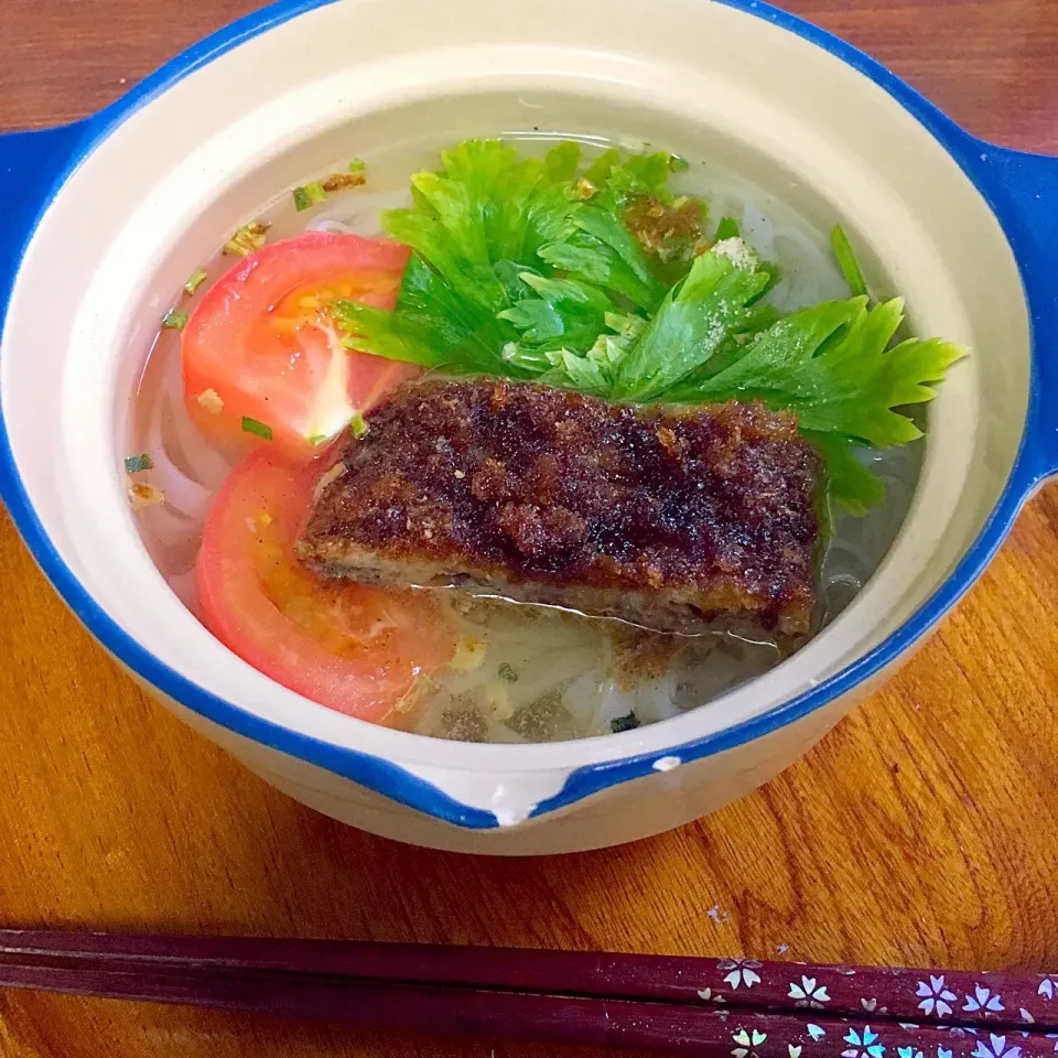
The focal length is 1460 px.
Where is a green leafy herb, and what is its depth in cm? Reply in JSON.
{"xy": [636, 303], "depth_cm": 26.1}
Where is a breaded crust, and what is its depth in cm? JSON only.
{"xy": [580, 503], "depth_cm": 23.4}
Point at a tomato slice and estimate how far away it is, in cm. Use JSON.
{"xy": [305, 606], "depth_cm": 24.1}
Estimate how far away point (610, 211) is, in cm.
26.8
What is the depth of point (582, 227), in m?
0.265
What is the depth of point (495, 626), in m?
0.245
